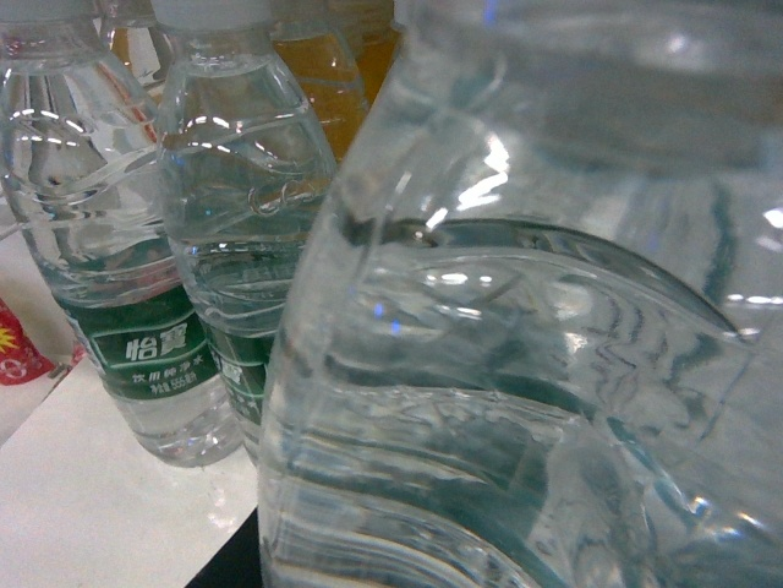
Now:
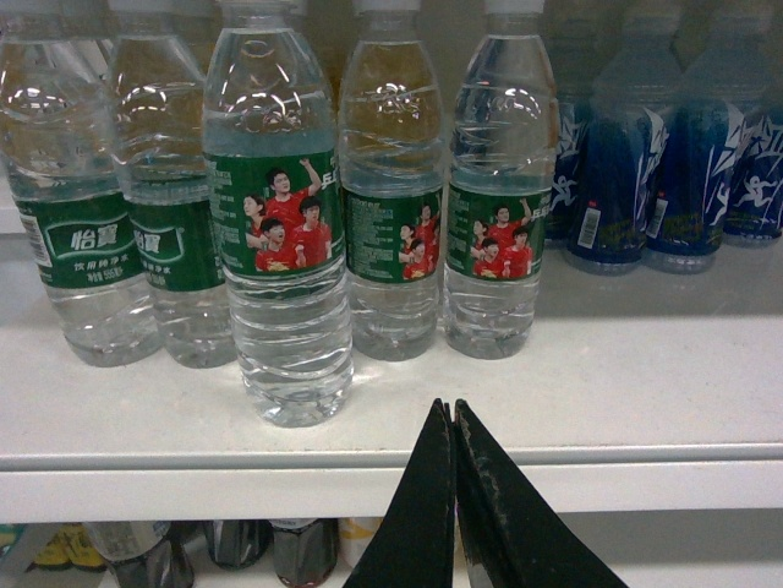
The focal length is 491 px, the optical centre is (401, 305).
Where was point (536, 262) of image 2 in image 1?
out of view
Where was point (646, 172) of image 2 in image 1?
out of view
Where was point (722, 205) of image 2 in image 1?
out of view
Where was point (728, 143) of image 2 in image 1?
out of view
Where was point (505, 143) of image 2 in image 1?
out of view
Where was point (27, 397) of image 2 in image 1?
[92, 508]
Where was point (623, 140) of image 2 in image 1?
out of view
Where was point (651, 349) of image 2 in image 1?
out of view
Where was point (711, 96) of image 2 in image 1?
out of view
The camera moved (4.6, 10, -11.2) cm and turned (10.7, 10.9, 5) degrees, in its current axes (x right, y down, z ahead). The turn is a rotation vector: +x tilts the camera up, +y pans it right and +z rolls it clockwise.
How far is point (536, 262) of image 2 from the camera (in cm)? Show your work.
Same point in image 1: out of view, so can't triangulate
Depth: about 30.6 cm
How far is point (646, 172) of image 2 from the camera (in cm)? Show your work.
Same point in image 1: out of view, so can't triangulate
Depth: about 40.9 cm
